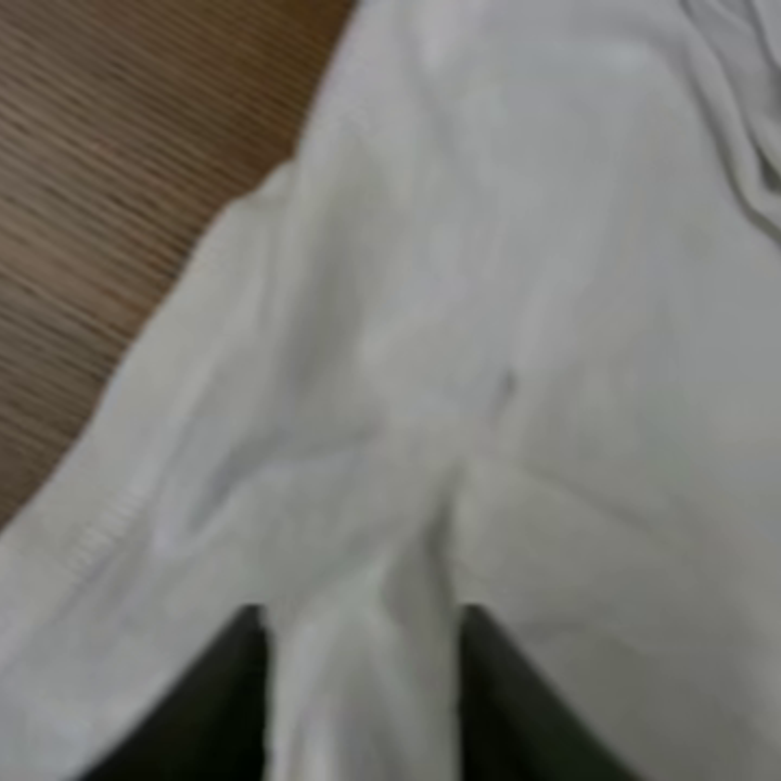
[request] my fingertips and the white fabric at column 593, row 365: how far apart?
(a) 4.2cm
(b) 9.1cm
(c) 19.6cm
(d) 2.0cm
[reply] b
